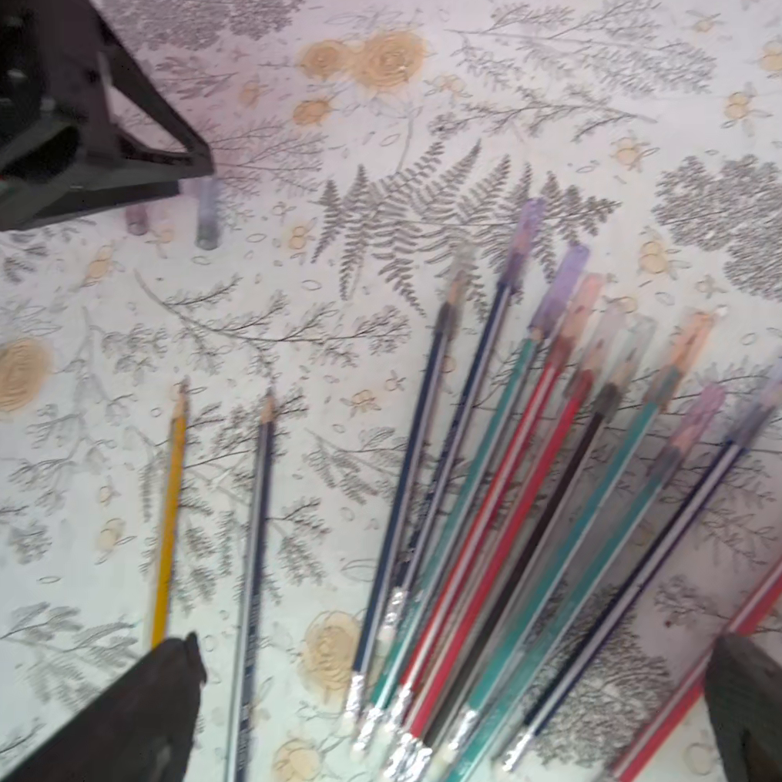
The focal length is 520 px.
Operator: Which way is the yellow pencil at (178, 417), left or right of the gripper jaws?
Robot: I'm going with left.
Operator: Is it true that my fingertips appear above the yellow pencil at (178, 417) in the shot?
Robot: No.
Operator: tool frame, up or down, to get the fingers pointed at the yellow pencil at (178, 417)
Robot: The gripper should go down.
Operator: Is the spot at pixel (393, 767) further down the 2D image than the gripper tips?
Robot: Yes.
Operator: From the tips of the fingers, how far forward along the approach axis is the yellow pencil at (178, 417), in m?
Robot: About 0.152m.
